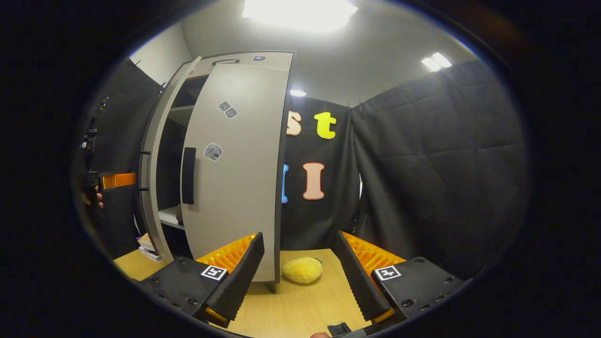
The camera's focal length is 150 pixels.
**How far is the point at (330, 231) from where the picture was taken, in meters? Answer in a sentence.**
Seen from the camera, the point at (330, 231) lies at a depth of 1.135 m.

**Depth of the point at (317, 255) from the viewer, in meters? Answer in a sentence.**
The z-distance from the camera to the point at (317, 255) is 0.854 m.

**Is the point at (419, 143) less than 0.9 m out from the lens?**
Yes

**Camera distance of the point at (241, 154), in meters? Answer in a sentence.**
The distance between the lens and the point at (241, 154) is 0.347 m.

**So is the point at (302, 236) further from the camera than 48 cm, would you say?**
Yes

